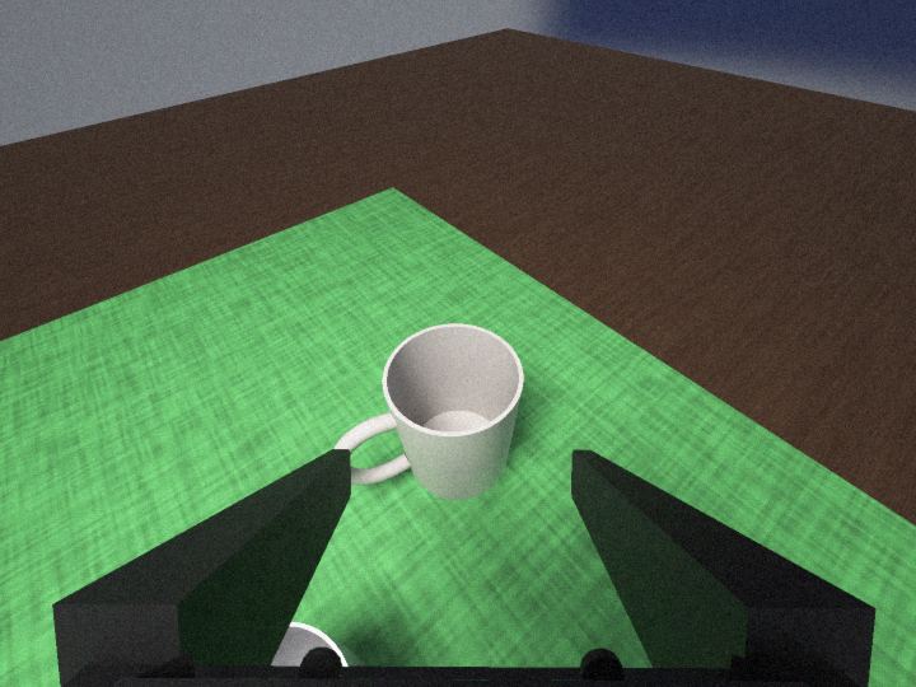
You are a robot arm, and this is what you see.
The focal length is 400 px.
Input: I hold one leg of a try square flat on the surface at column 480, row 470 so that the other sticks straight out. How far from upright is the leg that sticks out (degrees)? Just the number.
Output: 88
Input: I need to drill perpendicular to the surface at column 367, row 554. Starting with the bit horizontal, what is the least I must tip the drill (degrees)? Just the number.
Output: 90
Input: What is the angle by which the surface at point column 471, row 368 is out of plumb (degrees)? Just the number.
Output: 2
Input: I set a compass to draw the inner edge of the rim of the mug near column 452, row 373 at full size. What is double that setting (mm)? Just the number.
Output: 73
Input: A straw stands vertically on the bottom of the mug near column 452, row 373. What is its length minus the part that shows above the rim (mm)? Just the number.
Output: 90
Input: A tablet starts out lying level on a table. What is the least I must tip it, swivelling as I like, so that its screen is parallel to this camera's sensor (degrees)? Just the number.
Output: 42
